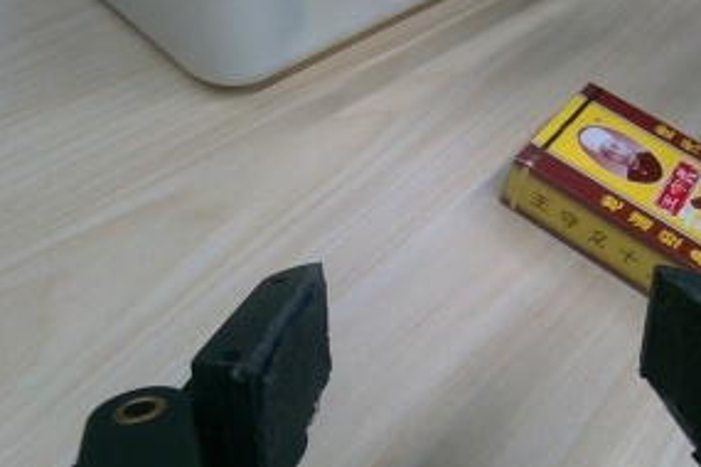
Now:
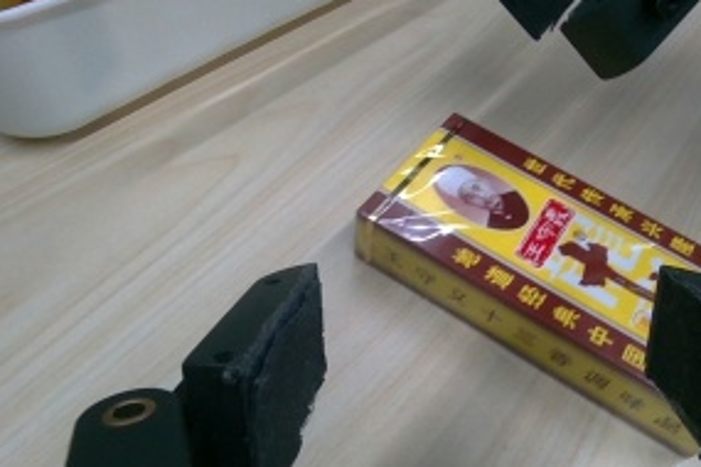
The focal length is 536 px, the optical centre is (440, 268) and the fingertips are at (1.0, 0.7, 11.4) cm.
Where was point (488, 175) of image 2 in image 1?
[624, 137]
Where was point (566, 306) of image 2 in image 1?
[700, 249]
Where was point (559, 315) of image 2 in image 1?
[695, 256]
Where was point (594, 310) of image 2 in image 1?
out of view
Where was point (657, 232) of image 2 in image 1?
out of view
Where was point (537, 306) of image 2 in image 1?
[675, 247]
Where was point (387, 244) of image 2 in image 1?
[538, 189]
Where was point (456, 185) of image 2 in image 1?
[597, 143]
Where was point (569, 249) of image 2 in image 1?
[700, 203]
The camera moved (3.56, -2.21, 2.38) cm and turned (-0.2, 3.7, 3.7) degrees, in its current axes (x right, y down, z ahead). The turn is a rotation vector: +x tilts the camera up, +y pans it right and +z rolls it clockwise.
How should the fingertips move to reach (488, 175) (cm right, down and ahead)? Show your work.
Same point in image 1: (624, 137)
Lens distortion: small
Without the rotation = (624, 137) rotated by (0.2, -3.7, -3.7) degrees = (578, 127)
Disparity in x = 578 − 488 = 90 px
Pixels from centre = 578 − 440 = 138 px
Depth = (focal length × move right − pixels from centre × move ahead) ÷ disparity = (536 × 3.56 − 138 × 2.38) ÷ 90 = (1908.16 − 328.44) ÷ 90 = 1579.72 ÷ 90 = 17.6 cm
Right of the camera = (x − centre x) × depth ÷ focal length = (488 − 440) × 17.6 ÷ 536 = 1.6 cm
Down from the camera = (y − centre y) × depth ÷ focal length = (175 − 268) × 17.6 ÷ 536 = -3.1 cm
Offset = (right, down, depth) − fingertips = (1.6, -3.1, 17.6) − (1.0, 0.7, 11.4) = (0.6, -3.8, 6.2) cm
Between the fingers? no
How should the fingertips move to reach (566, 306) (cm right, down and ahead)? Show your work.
Same point in image 1: (700, 249)
Lens distortion: small
Without the rotation = (700, 249) rotated by (0.2, -3.7, -3.7) degrees = (657, 233)
Disparity in x = 657 − 566 = 91 px
Pixels from centre = 657 − 440 = 217 px
Depth = (focal length × move right − pixels from centre × move ahead) ÷ disparity = (536 × 3.56 − 217 × 2.38) ÷ 91 = (1908.16 − 516.46) ÷ 91 = 1391.7 ÷ 91 = 15.3 cm
Right of the camera = (x − centre x) × depth ÷ focal length = (566 − 440) × 15.3 ÷ 536 = 3.6 cm
Down from the camera = (y − centre y) × depth ÷ focal length = (306 − 268) × 15.3 ÷ 536 = 1.1 cm
Offset = (right, down, depth) − fingertips = (3.6, 1.1, 15.3) − (1.0, 0.7, 11.4) = (2.6, 0.4, 3.9) cm
Between the fingers? no
